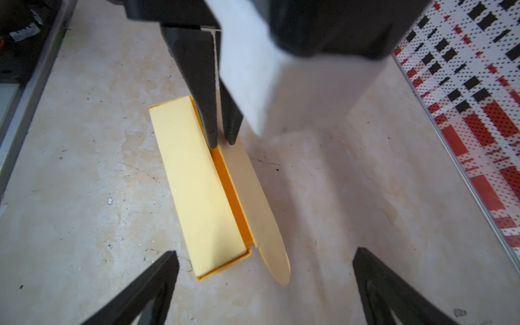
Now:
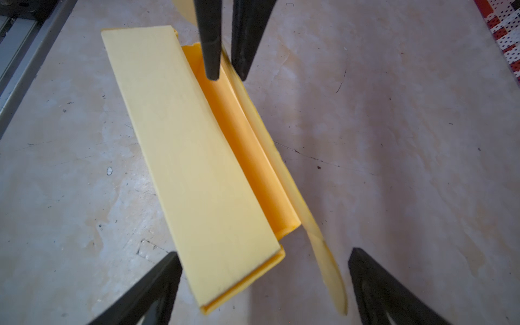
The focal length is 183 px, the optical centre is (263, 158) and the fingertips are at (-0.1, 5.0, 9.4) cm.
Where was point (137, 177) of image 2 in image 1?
[135, 201]
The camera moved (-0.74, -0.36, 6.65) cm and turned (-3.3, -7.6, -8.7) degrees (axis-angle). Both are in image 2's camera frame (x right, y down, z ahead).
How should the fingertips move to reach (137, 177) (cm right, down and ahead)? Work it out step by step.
Same point in image 1: (135, 201)
Lens distortion: small
With the camera's turn undone = (135, 201) rotated by (3.3, 7.6, 8.7) degrees = (165, 171)
Shift in x = 165 - 137 = 28 px
Pixels from centre = 165 - 263 = -98 px
Depth = (focal length × move right - pixels from centre × move ahead) / shift = (183 × (-0.74) - (-98) × 6.65) / 28 = (-135.42 - (-651.7)) / 28 = 516.28 / 28 = 18.4 cm
Right of the camera = (x - centre x) × depth / focal length = (137 - 263) × 18.4 / 183 = -12.7 cm
Down from the camera = (y - centre y) × depth / focal length = (177 - 158) × 18.4 / 183 = 1.9 cm
From the fingertips = (right, down, depth) - fingertips = (-12.7, 1.9, 18.4) - (-0.1, 5.0, 9.4) = (-12.6, -3.1, 9.0) cm
Between the fingers? no
